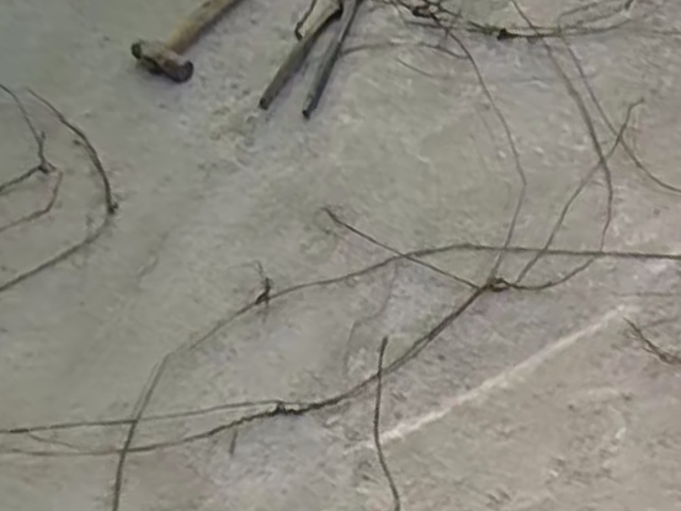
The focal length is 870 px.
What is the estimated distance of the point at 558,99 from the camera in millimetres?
868

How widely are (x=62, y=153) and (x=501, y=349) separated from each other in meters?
0.478

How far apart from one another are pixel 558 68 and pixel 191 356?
475 mm

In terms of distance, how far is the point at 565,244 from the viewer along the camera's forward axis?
75.0 cm

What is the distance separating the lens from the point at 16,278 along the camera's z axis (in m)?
0.805

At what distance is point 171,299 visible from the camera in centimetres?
76.6

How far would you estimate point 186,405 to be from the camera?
2.301 ft

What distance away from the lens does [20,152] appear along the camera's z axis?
933 mm

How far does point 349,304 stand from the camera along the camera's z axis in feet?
2.448

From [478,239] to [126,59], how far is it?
45.9 centimetres

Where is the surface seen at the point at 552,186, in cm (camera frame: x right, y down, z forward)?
(19.6, -6.4, 79.2)

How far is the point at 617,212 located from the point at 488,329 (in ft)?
0.568

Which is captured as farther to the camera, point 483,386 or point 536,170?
point 536,170

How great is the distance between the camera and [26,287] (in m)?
0.795

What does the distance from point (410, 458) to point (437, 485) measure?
3.0 cm

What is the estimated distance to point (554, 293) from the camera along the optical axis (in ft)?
2.375

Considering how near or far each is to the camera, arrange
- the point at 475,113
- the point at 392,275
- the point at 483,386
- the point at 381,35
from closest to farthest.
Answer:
the point at 483,386
the point at 392,275
the point at 475,113
the point at 381,35

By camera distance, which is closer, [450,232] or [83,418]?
[83,418]

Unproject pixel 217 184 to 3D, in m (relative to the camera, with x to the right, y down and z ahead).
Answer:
(-0.117, -0.069, 0.864)

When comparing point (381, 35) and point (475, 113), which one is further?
point (381, 35)

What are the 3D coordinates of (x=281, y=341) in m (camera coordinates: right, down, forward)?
(-0.048, 0.072, 0.731)

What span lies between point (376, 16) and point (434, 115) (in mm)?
163

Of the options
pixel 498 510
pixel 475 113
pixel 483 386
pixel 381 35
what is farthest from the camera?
pixel 381 35
